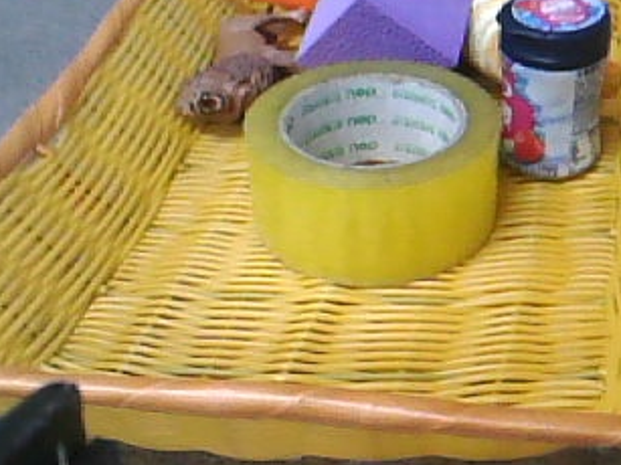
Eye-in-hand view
In camera coordinates, the purple wedge-shaped sponge at pixel (387, 1) has a depth of 47 cm.
From the viewpoint of this photo, the yellow woven plastic basket at pixel (243, 409) is 29 cm away.
In this photo, of pixel (611, 217) and pixel (520, 443), the one closer to the camera is pixel (520, 443).
The z-distance from the camera to the printed label at pixel (555, 83) is 42 cm.
